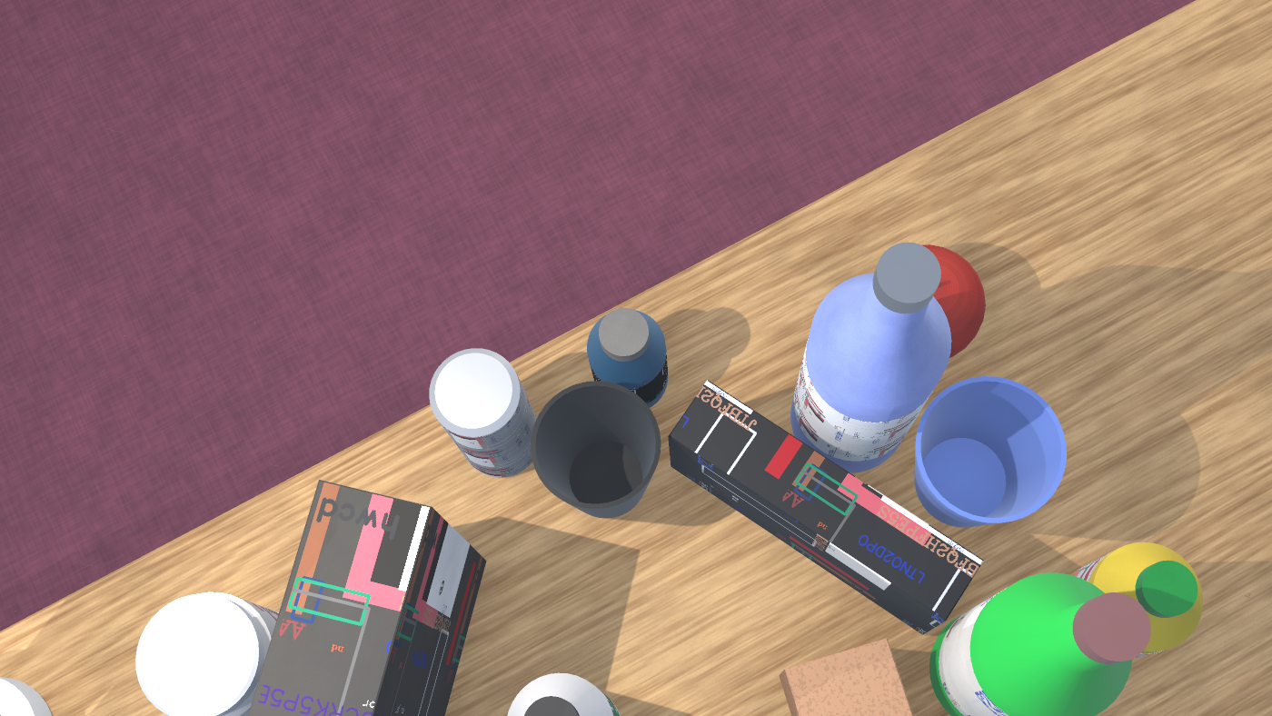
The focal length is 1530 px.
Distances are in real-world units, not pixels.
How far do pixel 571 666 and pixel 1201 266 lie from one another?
494 millimetres

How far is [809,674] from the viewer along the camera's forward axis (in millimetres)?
899

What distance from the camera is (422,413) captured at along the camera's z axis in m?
1.02

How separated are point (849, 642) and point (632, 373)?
22.1 cm

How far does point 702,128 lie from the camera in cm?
181.0

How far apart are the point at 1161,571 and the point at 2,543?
52.39 inches

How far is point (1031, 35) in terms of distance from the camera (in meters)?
1.82

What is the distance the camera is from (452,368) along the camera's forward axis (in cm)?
88.7

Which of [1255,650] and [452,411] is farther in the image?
[1255,650]

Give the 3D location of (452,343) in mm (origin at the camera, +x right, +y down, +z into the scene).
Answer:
(-211, -16, 1753)

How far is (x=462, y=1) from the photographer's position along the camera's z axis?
1866 mm

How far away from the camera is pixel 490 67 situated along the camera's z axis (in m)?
1.84

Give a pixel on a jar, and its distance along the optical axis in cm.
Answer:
(204,654), 84.0 cm

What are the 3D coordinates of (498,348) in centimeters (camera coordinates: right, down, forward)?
(-15.7, -1.1, 174.9)

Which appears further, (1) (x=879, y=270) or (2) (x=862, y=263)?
(2) (x=862, y=263)

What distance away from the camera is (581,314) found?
1.76m

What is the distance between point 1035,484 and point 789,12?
104.5 cm

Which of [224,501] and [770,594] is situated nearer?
[770,594]
